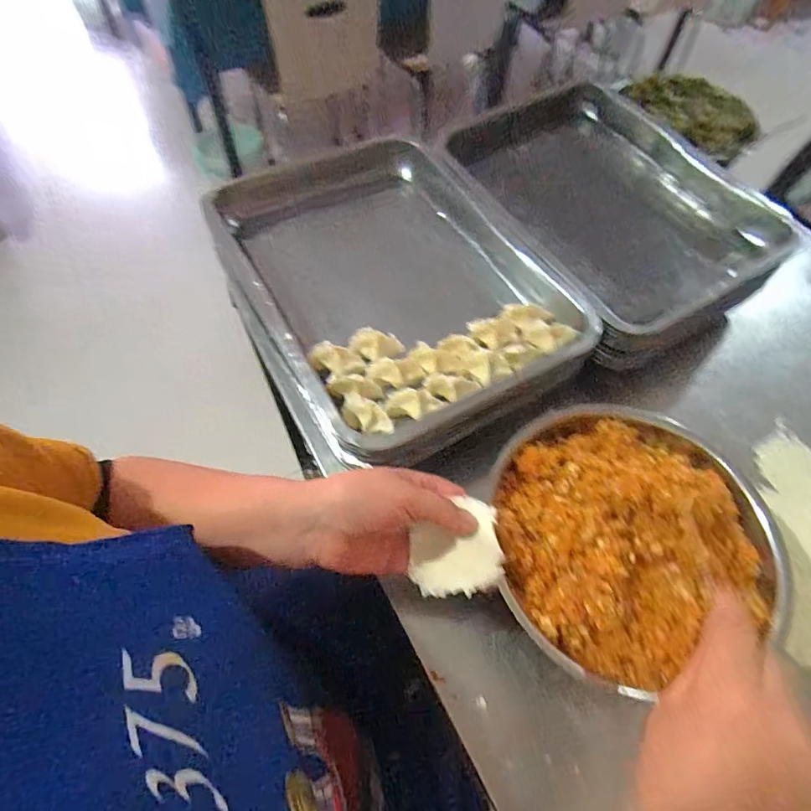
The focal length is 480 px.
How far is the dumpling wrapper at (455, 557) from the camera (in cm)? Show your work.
Opposite edges: (455, 496), (455, 595)
Physical size ≈ 7.5 cm
Size in the image = 595 - 496 = 99 px
Depth = focal length · physical size / size in the image = 480 · 7.5 / 99 = 36.4 cm
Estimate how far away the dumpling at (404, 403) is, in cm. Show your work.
Opposite edges: (385, 403), (421, 403)
Physical size ≈ 3.2 cm
Size in the image = 421 - 385 = 36 px
Depth = focal length · physical size / size in the image = 480 · 3.2 / 36 = 42.7 cm
